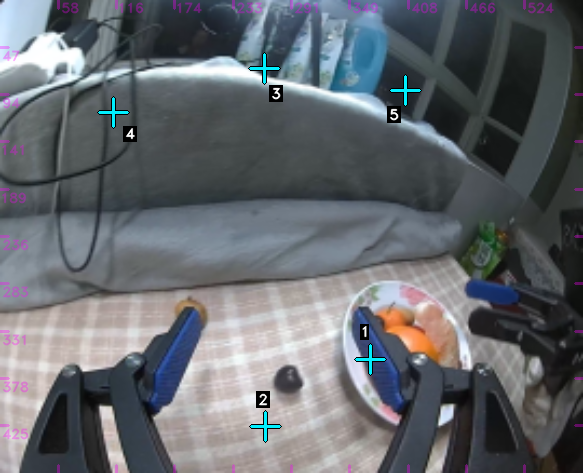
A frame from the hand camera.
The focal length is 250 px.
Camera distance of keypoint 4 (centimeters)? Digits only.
14.1
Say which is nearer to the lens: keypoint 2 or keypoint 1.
keypoint 1
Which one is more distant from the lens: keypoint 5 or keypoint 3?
keypoint 5
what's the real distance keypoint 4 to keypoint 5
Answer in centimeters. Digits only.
142.2
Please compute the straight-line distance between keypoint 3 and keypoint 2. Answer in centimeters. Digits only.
44.2
